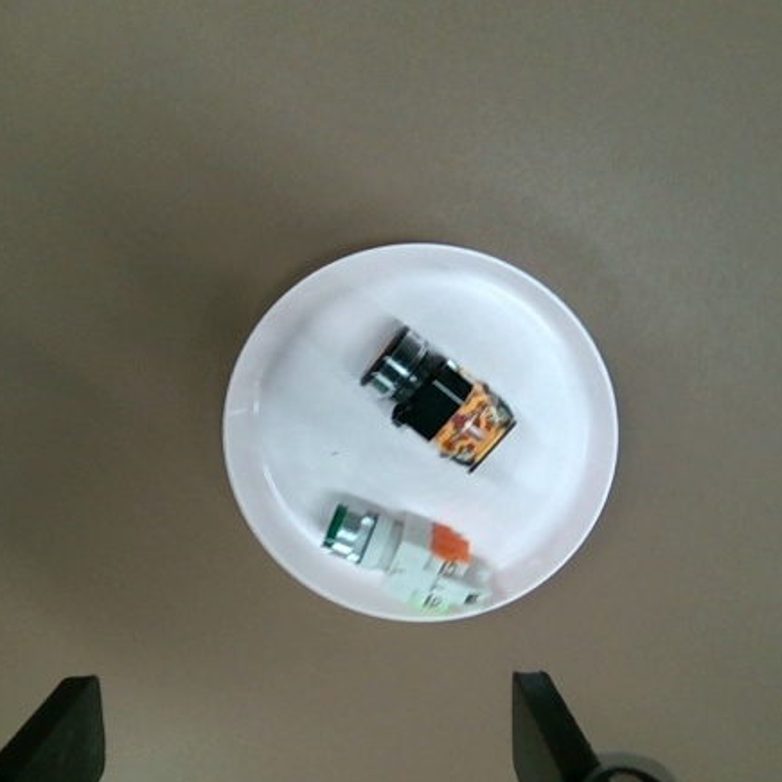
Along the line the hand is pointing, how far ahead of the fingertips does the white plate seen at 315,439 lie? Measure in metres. 0.190 metres.
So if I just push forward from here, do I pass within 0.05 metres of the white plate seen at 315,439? Yes.
